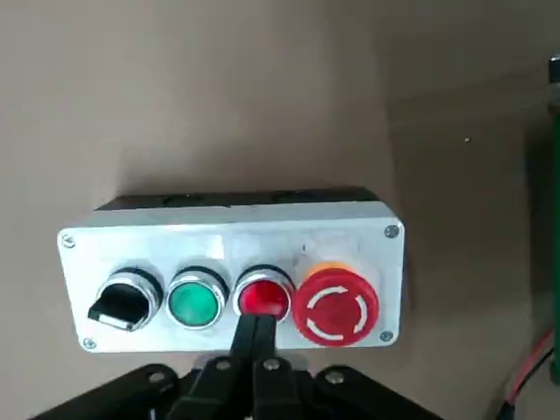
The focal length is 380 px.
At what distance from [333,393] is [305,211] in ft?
0.359

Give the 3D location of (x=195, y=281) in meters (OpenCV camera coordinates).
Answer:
(-0.039, 0.033, 0.178)

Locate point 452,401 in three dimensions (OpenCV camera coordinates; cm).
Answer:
(13.1, 14.7, 29.0)

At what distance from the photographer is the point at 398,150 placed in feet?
0.779

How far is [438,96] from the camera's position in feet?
0.749

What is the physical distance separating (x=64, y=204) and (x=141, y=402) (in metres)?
0.194

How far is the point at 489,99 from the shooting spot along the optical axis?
22.8 cm

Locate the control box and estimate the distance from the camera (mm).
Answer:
(229, 274), 187 mm

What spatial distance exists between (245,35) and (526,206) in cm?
20.6

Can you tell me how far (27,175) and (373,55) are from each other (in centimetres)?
22.9

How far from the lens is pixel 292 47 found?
0.727 ft

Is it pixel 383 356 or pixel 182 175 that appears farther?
pixel 383 356

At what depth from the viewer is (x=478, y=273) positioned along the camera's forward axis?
259 mm

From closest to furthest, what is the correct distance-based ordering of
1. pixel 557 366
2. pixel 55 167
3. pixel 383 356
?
pixel 557 366
pixel 55 167
pixel 383 356

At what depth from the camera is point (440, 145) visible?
23.6 centimetres

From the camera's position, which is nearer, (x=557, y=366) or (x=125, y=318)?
(x=125, y=318)

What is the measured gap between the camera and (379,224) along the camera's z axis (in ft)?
0.596

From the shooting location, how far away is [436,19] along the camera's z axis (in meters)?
0.217
